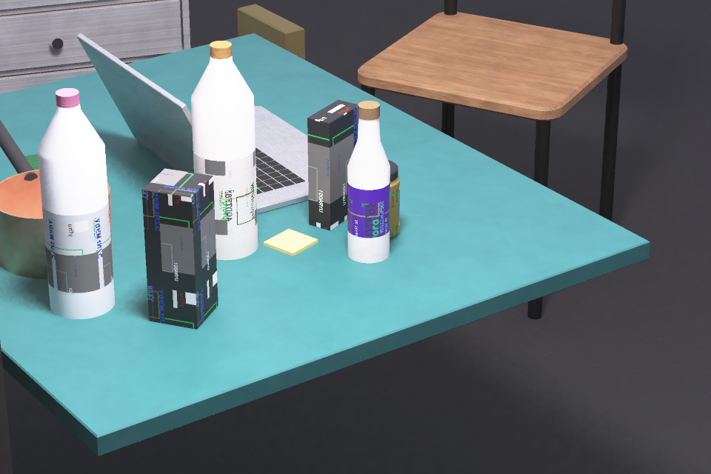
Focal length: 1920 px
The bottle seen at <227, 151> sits two hundred sixty-six centimetres from the camera.
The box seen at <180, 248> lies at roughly two hundred fifty-one centimetres from the camera.
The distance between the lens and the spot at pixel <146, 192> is two hundred forty-nine centimetres.
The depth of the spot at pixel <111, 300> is two hundred sixty centimetres.
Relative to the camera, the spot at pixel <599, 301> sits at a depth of three hundred ninety-two centimetres.
